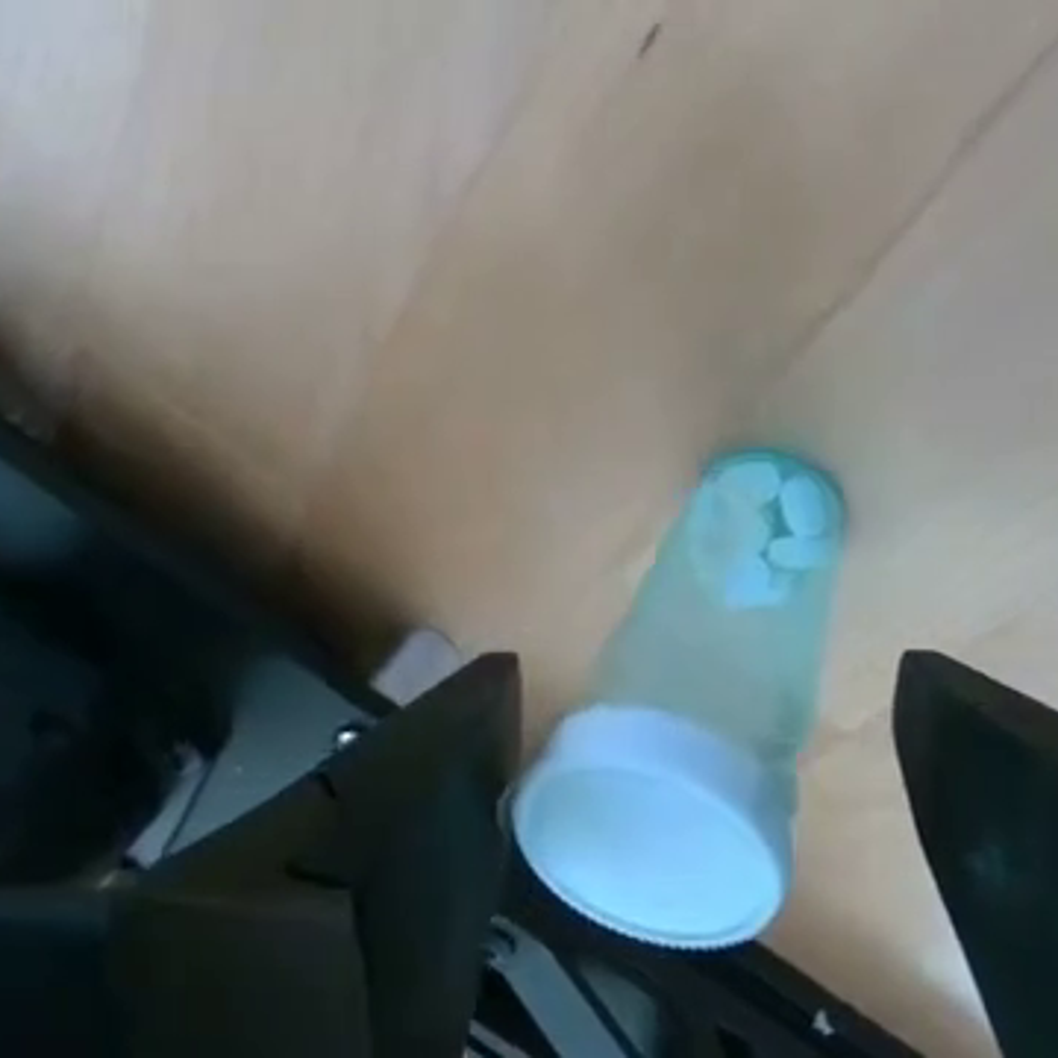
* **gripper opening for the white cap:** 2.6 centimetres
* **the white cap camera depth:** 8.8 centimetres
